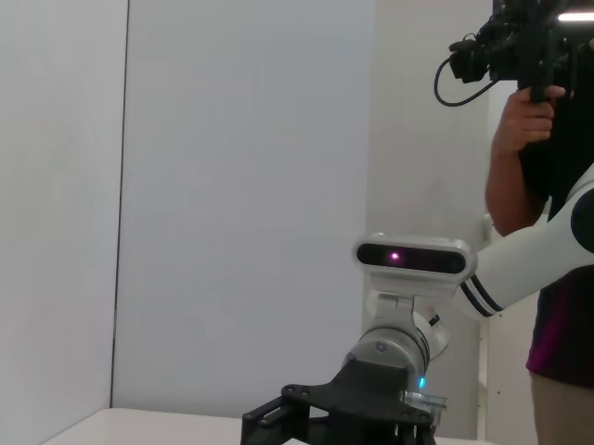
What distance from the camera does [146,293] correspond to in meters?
0.85

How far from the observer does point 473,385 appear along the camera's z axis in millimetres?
1518

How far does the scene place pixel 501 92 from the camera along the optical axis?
1557 millimetres

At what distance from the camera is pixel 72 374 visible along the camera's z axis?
2.440ft

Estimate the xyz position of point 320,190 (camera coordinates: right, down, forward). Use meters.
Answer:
(0.045, -0.052, 0.844)

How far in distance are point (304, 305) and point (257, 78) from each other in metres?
0.35

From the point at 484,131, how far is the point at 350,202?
83.7cm

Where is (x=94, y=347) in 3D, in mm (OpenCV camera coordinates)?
(-273, 170, 792)

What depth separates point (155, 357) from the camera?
857 millimetres

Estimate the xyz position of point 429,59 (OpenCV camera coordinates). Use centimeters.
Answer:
(36.9, -44.2, 151.9)

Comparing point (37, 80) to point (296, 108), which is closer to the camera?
point (37, 80)

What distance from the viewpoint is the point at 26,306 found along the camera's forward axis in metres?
0.64

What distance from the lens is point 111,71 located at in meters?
0.80

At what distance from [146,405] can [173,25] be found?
0.57m

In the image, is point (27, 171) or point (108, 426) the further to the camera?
point (108, 426)

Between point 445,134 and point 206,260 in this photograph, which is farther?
point 445,134

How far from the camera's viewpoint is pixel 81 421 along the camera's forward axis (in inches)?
30.67

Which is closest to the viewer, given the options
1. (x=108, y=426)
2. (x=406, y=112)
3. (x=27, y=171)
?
(x=27, y=171)

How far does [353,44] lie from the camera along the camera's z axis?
2.747 ft

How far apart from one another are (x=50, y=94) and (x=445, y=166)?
1.10 meters

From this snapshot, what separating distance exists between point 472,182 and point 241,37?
0.91 metres

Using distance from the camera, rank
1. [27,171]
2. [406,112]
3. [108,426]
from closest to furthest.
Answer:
[27,171], [108,426], [406,112]

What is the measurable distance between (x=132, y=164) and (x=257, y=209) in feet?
0.65
